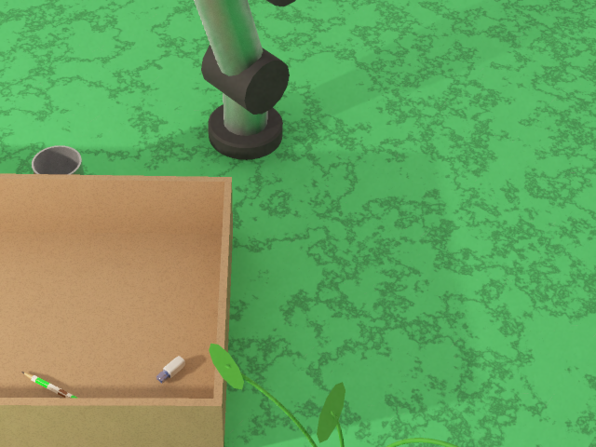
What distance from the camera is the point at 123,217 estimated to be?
1.38 meters

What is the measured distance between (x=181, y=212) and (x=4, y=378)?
1.178 feet

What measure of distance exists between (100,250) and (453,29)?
2.974 feet

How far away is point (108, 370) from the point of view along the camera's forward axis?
1.23 meters

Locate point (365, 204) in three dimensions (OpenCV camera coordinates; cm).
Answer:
(11.3, -3.2, 147.8)

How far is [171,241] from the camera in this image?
1.40 meters

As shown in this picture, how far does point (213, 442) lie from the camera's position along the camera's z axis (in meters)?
1.12

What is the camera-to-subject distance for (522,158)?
5.162 feet

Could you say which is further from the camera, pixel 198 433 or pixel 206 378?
pixel 206 378

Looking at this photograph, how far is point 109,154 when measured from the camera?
1.54 meters

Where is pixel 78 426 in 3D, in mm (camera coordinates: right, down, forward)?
(-271, 250, 1089)

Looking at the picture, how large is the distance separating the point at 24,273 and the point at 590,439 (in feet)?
2.80

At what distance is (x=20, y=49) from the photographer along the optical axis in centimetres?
173.6

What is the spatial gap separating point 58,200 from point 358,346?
0.51 metres

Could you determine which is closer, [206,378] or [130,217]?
[206,378]

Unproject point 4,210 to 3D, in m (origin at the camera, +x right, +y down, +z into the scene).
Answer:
(-0.455, -0.019, 1.365)

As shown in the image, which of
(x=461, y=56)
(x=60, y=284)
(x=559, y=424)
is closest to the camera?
(x=559, y=424)

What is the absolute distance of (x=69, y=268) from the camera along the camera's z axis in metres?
1.35

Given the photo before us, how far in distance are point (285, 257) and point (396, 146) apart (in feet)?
1.10

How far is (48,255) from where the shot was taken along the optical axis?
1.37 meters

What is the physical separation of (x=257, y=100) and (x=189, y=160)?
0.17 metres

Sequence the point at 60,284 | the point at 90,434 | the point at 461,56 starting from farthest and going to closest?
the point at 461,56 → the point at 60,284 → the point at 90,434
